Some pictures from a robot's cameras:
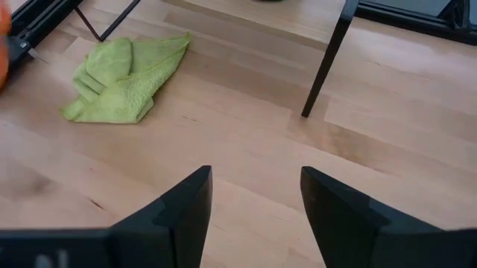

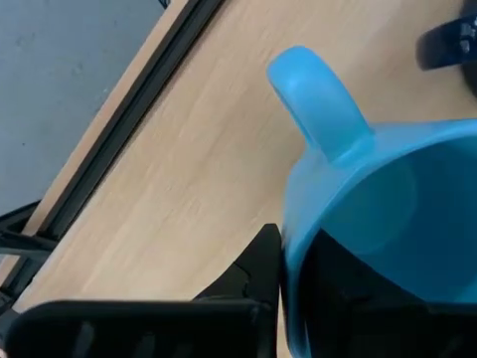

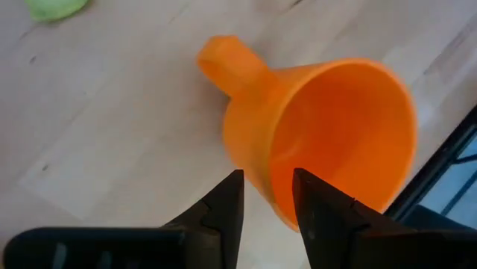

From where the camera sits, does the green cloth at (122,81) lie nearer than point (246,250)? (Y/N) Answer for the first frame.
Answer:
N
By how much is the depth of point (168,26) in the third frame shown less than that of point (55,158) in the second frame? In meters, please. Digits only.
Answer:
1.005
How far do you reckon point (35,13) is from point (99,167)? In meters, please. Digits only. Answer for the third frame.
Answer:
0.094
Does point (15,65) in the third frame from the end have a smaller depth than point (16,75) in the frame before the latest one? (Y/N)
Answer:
Y
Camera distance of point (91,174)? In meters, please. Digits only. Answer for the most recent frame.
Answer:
0.161
